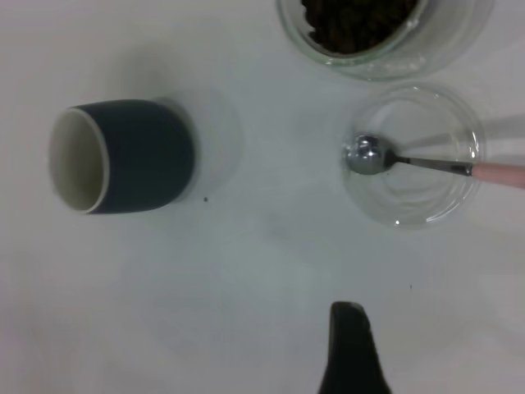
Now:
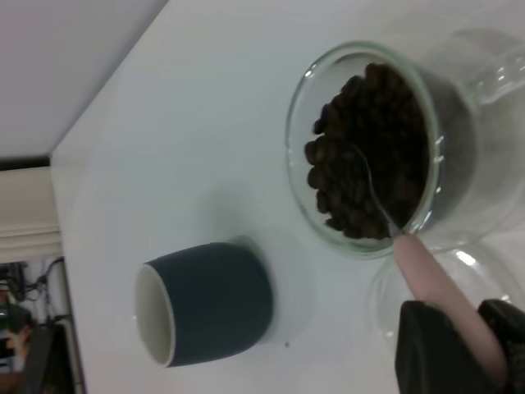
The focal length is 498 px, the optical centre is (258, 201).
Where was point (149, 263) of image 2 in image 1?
[79, 108]
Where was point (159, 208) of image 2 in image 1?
[51, 73]
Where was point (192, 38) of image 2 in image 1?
out of view
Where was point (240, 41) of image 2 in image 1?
out of view
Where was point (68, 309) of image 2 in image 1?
out of view
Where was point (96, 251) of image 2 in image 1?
out of view
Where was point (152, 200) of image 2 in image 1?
[41, 64]
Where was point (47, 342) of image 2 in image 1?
out of view
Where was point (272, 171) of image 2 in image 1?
[206, 31]
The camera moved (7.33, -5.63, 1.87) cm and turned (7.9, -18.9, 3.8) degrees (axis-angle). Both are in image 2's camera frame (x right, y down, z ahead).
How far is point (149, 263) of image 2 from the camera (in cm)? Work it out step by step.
Match in image 1: (79, 108)
Lens distortion: small
Without the rotation = (79, 108) rotated by (-7.9, 18.9, -3.8) degrees = (249, 188)
Parallax in x = 249 - 149 = 100 px
Pixels from centre = 249 - 258 = -9 px
Depth = (focal length * move right - pixels from centre * move ahead) / parallax = (498 * 7.33 - (-9) * 1.87) / 100 = (3650.34 - (-16.83)) / 100 = 3667.17 / 100 = 36.7 cm
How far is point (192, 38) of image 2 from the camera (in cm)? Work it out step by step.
Match in image 1: out of view, so can't triangulate
Depth by eye ~ 46.0 cm
